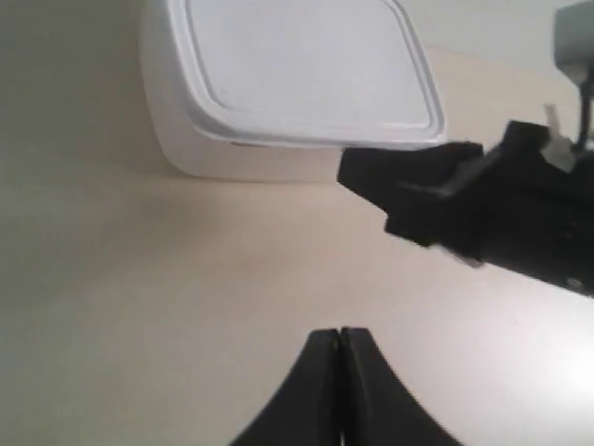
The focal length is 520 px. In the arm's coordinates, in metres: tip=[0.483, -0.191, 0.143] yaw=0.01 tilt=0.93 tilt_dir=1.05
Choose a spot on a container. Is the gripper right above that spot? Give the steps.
Container: at (305, 63)
Spot straight below the gripper: (141, 411)
Error right in the picture ≈ 0.052 m
Error up in the picture ≈ 0.192 m
Picture right, in the arm's axes = (cos(yaw), sin(yaw)) = (cos(0.01), sin(0.01)) = (1.000, 0.010)
Picture up, in the arm's axes = (-sin(yaw), cos(yaw)) = (-0.010, 1.000)
Move = error right × picture right + error up × picture up = 0.052 × (1.000, 0.010) + 0.192 × (-0.010, 1.000) = (0.050, 0.193) m
Target = tip + move = (0.483, -0.191) + (0.050, 0.193) = (0.533, 0.002) m
Distance to move = √(0.050² + 0.193²) = 0.199 m
Lined up (within 0.02 m)? 0.199 ≥ 0.02, so no
